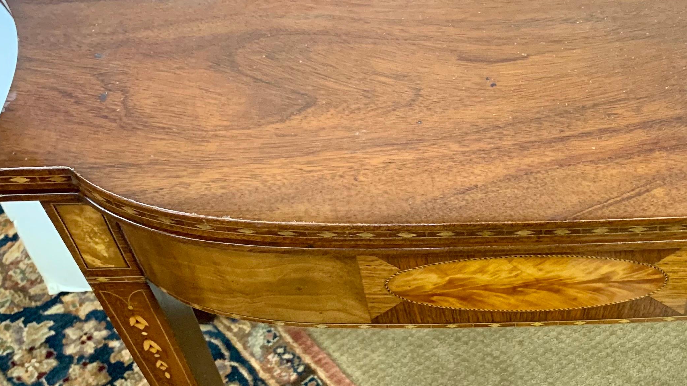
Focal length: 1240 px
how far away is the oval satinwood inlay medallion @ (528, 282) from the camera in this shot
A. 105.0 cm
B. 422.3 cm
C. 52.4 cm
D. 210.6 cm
A. 105.0 cm
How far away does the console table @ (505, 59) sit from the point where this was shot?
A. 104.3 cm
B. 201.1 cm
A. 104.3 cm
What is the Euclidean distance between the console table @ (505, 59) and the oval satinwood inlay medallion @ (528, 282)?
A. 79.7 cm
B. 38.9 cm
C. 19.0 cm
C. 19.0 cm
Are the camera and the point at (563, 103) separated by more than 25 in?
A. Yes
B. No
A. Yes
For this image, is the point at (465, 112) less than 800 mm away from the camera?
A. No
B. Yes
A. No
